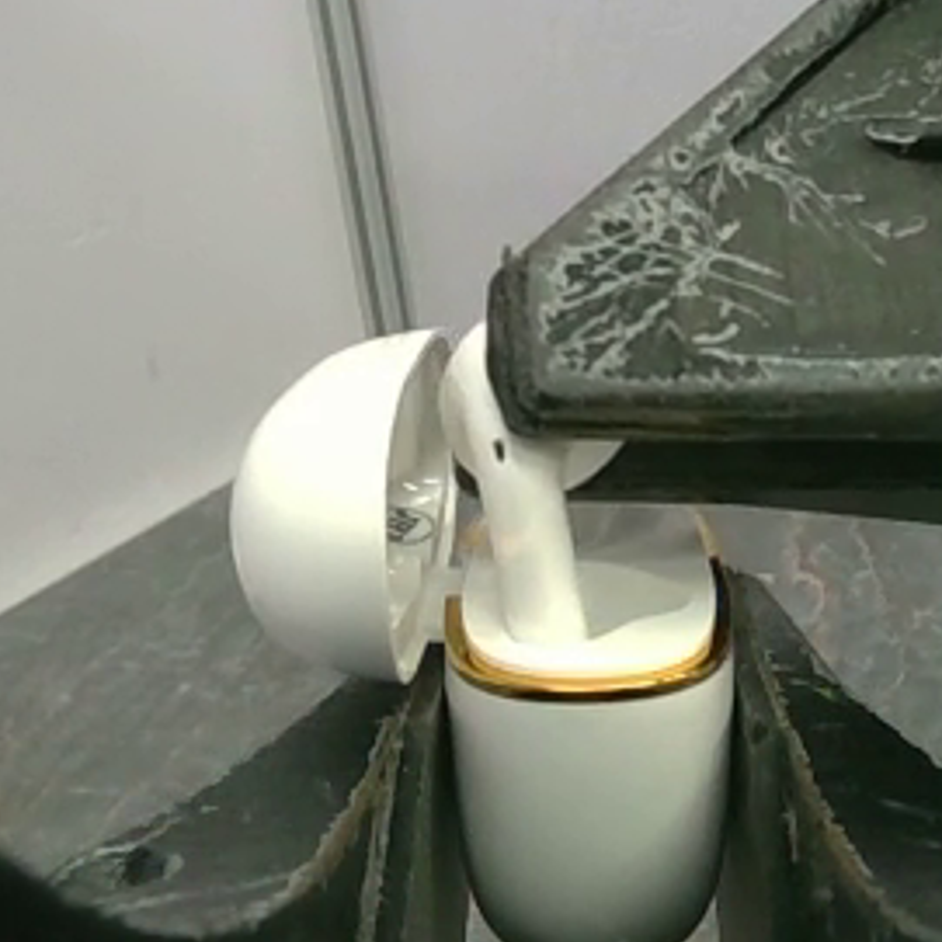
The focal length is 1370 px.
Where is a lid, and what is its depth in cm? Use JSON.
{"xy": [345, 488], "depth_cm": 10.8}
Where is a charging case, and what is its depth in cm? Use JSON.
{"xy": [592, 738], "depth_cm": 10.5}
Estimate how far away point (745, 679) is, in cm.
11.5
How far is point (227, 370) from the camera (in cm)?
92.1
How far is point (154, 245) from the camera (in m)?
0.857
